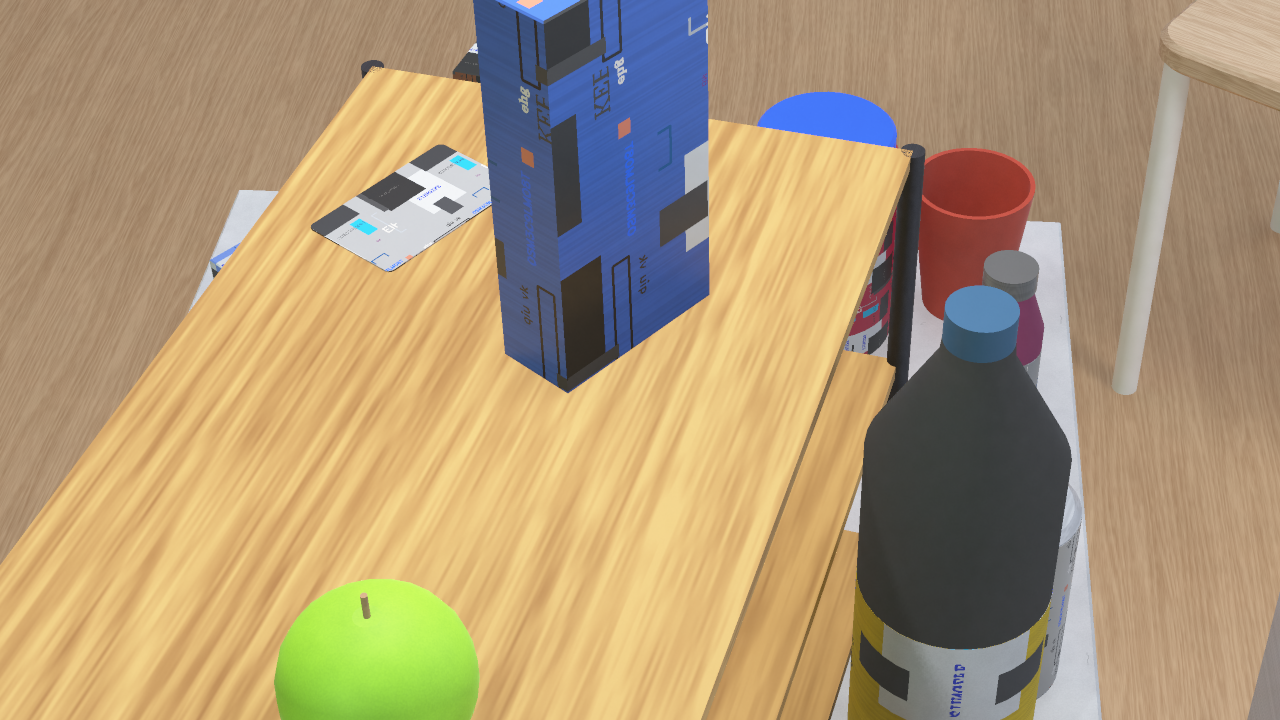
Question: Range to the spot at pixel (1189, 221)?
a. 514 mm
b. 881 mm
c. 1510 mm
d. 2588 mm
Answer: d

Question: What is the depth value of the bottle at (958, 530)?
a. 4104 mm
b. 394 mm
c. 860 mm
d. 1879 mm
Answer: c

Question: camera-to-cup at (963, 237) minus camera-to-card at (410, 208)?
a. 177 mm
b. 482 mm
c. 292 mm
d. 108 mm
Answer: c

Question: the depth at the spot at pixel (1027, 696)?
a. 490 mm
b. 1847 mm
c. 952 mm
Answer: c

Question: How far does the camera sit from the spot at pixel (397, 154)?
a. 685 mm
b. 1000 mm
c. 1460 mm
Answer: b

